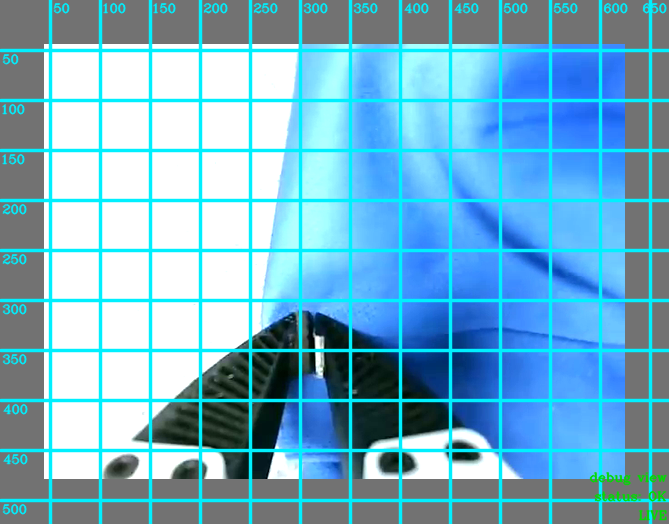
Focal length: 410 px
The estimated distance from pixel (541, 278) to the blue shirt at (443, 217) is 3 cm.
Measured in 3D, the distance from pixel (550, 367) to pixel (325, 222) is 7 cm.
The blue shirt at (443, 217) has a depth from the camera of 11 cm.
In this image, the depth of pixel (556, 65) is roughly 10 cm.
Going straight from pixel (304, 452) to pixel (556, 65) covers 12 cm.
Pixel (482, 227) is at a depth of 11 cm.
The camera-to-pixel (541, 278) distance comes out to 11 cm.
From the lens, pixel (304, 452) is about 12 cm away.
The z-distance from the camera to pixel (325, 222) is 11 cm.
